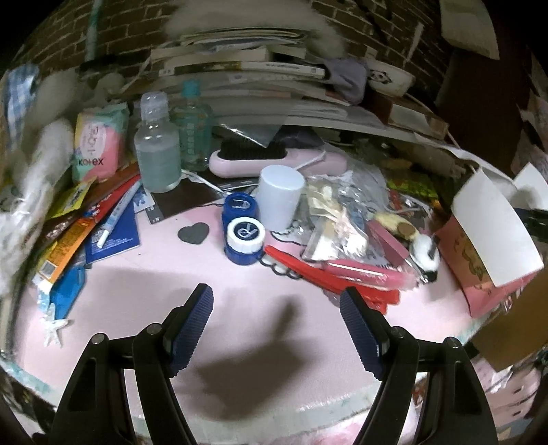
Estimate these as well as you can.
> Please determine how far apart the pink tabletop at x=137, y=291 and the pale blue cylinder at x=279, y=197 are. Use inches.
5.4 inches.
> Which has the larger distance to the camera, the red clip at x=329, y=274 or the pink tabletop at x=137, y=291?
The red clip.
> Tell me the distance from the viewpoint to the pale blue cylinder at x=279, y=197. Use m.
0.173 metres.
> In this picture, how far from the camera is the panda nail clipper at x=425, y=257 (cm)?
18.5 centimetres.
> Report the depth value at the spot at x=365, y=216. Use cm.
24.8 centimetres.
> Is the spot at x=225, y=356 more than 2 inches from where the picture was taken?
Yes.
